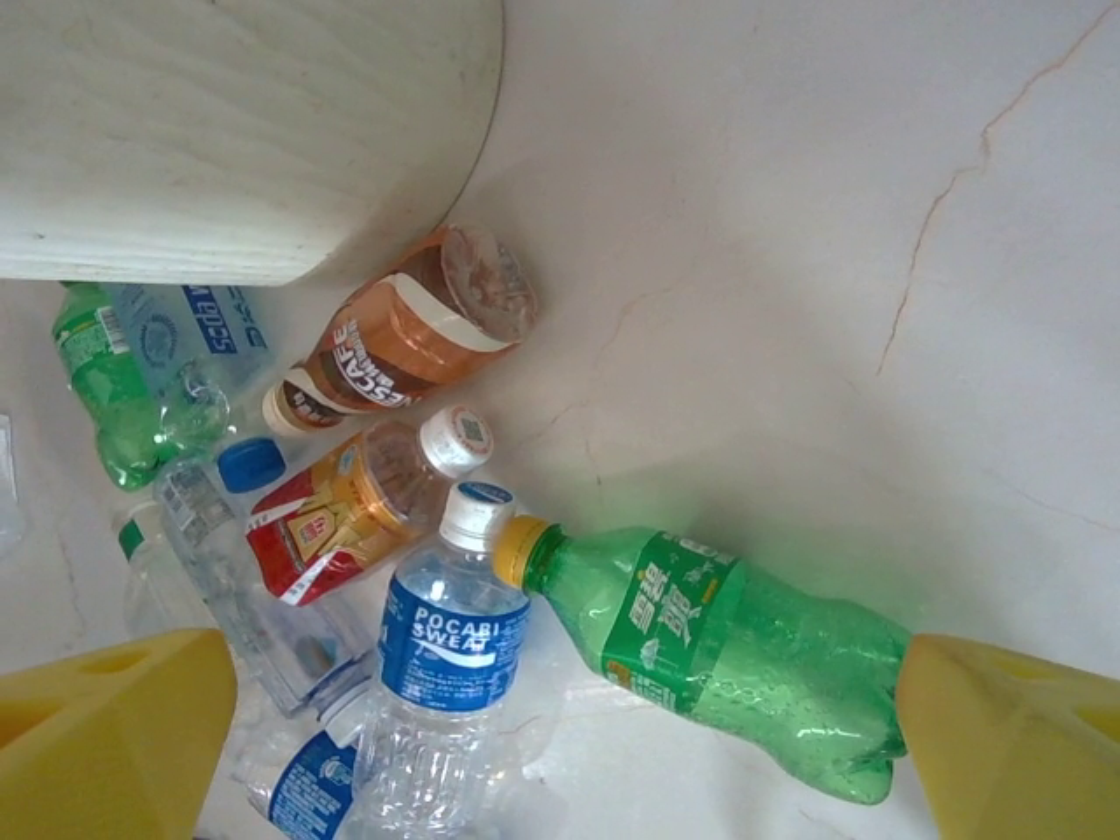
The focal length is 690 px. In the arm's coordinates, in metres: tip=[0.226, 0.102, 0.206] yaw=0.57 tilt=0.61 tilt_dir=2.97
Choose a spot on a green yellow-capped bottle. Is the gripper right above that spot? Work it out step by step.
Green yellow-capped bottle: at (735, 648)
Where the gripper would land: (796, 478)
Gap right in the picture ≈ -0.009 m
Gap up in the picture ≈ -0.050 m
Picture right, in the arm's axes = (cos(yaw), sin(yaw)) = (cos(0.57), sin(0.57)) = (0.842, 0.540)
Picture up, in the arm's axes = (-sin(yaw), cos(yaw)) = (-0.540, 0.842)
Move = gap right · picture right + gap up · picture up = -0.009 · (0.842, 0.540) + (-0.050) · (-0.540, 0.842) = (0.019, -0.047) m
Target = tip + move = (0.226, 0.102) + (0.019, -0.047) = (0.245, 0.055) m
Distance to move = √(0.019² + (-0.047)²) = 0.051 m
Lined up (within 0.02 m)? 0.051 ≥ 0.02, so no
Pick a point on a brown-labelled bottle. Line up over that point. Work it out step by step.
Brown-labelled bottle: at (403, 342)
Where the gripper would land: (796, 478)
Gap right in the picture ≈ -0.143 m
Gap up in the picture ≈ 0.053 m
Picture right, in the arm's axes = (cos(yaw), sin(yaw)) = (cos(0.57), sin(0.57)) = (0.842, 0.540)
Picture up, in the arm's axes = (-sin(yaw), cos(yaw)) = (-0.540, 0.842)
Move = gap right · picture right + gap up · picture up = -0.143 · (0.842, 0.540) + 0.053 · (-0.540, 0.842) = (-0.149, -0.033) m
Target = tip + move = (0.226, 0.102) + (-0.149, -0.033) = (0.077, 0.069) m
Distance to move = √((-0.149)² + (-0.033)²) = 0.153 m
Already lined up (within 0.02 m)? 0.153 ≥ 0.02, so no
